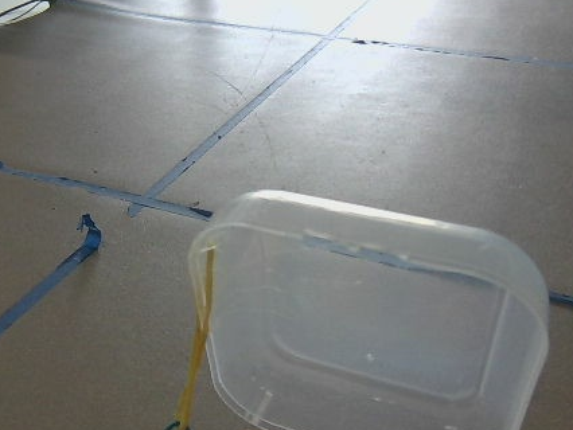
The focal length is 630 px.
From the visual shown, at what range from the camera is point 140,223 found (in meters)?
0.43

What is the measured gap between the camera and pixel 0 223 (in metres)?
0.43

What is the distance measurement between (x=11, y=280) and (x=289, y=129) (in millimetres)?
273

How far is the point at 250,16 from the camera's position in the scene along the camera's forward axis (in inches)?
33.79

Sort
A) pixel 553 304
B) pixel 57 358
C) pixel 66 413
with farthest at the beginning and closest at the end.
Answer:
pixel 553 304
pixel 57 358
pixel 66 413

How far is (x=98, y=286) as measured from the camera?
36.8 cm

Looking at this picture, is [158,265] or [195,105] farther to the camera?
[195,105]

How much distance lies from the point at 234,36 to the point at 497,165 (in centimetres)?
41.0

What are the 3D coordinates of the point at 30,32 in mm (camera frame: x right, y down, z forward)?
(-330, -234, 809)

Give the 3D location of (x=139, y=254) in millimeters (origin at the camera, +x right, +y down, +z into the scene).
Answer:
(-94, 25, 396)

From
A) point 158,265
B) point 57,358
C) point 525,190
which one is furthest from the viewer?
point 525,190

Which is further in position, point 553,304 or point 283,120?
point 283,120

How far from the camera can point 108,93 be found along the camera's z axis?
0.63m

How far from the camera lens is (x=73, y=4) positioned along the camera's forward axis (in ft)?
3.03

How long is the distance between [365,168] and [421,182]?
0.04 m

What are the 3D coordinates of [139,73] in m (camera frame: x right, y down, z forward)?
(-0.158, -0.152, 0.676)

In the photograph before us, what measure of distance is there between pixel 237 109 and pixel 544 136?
0.27 meters

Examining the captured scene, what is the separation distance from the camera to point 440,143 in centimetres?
53.1

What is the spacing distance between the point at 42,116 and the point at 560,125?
46.6cm

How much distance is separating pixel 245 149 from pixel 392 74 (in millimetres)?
225

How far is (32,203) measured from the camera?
1.475 ft

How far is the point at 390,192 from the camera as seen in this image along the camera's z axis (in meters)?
0.46

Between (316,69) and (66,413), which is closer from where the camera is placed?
(66,413)
